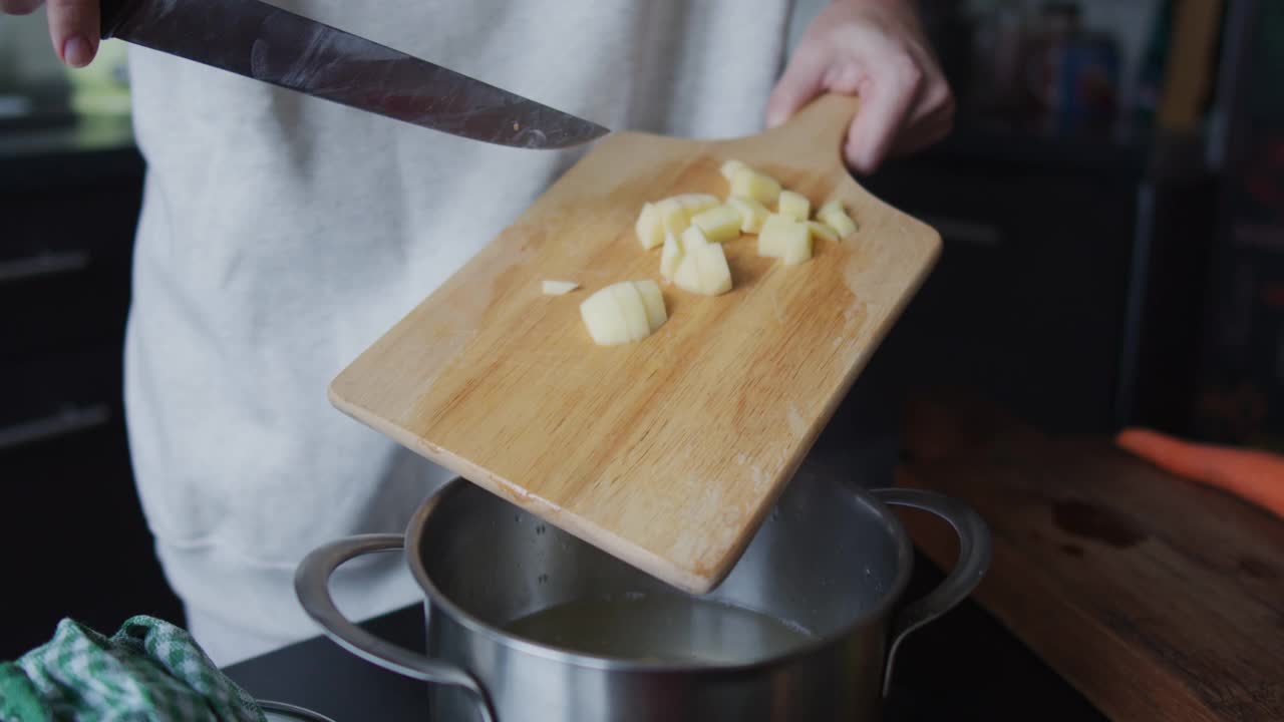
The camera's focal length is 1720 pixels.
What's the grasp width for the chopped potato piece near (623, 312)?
30 mm
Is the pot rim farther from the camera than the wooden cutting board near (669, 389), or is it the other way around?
the wooden cutting board
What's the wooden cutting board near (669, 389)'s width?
209 mm
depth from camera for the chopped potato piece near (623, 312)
855 mm
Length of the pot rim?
196 mm
